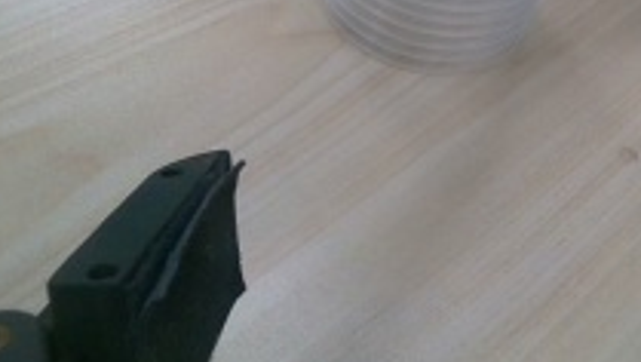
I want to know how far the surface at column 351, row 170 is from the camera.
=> 179mm.
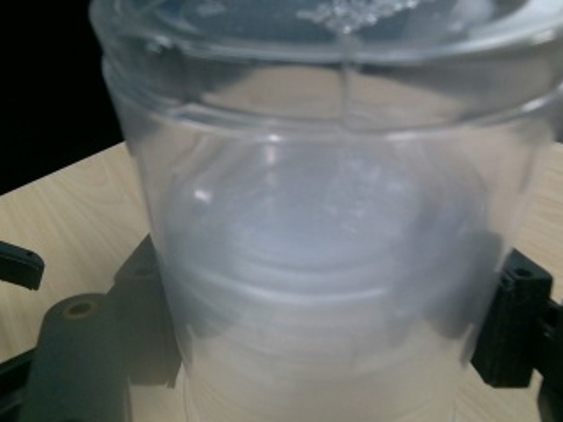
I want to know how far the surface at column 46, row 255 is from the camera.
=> 324mm.
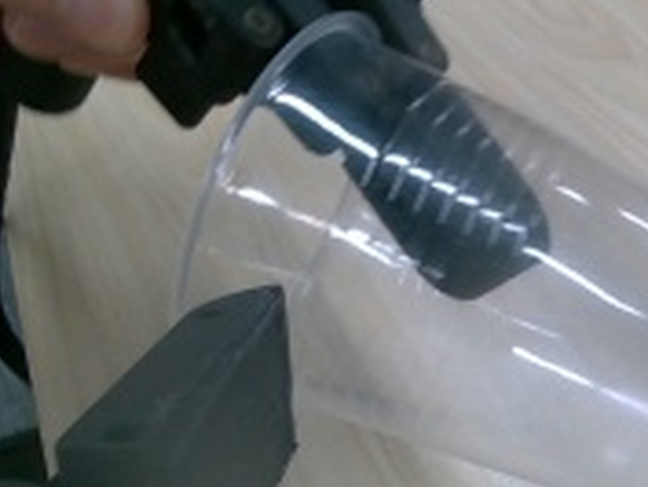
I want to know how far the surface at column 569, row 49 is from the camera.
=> 340mm.
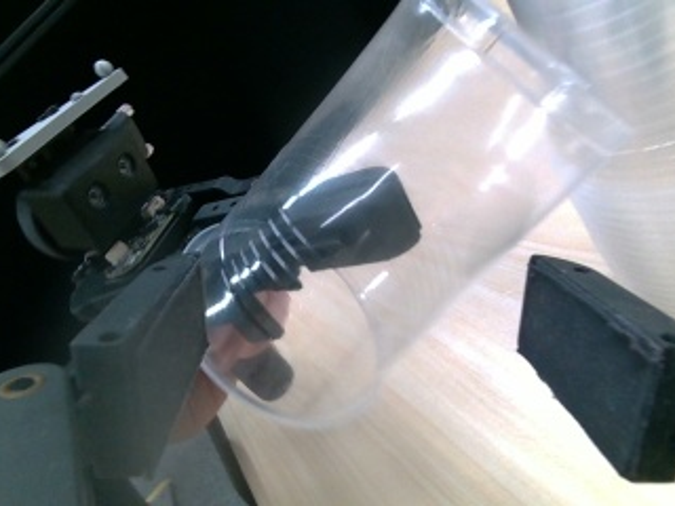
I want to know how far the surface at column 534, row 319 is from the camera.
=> 98mm.
